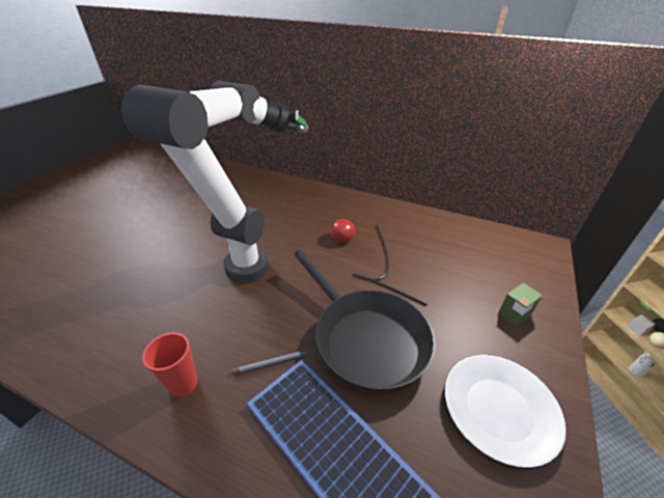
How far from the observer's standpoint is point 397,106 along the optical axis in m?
1.00

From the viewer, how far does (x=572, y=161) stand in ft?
2.96

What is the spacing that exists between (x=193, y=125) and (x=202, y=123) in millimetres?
22

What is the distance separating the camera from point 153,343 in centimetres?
60.7

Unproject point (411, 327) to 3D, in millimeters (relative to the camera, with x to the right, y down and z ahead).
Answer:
(174, 172, 758)

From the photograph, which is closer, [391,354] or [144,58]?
[391,354]

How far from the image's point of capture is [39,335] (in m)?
0.74

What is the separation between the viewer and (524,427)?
1.976ft

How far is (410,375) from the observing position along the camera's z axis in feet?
2.19

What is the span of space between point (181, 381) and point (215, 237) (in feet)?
1.62

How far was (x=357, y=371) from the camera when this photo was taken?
2.236 ft

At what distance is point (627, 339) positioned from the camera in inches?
64.52

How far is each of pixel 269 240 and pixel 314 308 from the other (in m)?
0.29

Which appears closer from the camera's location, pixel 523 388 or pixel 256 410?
pixel 256 410

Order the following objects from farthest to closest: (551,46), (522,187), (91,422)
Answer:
(522,187) → (551,46) → (91,422)

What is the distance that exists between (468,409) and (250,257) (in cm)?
57.1

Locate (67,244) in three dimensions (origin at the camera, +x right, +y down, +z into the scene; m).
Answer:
(-0.751, -0.013, 0.984)
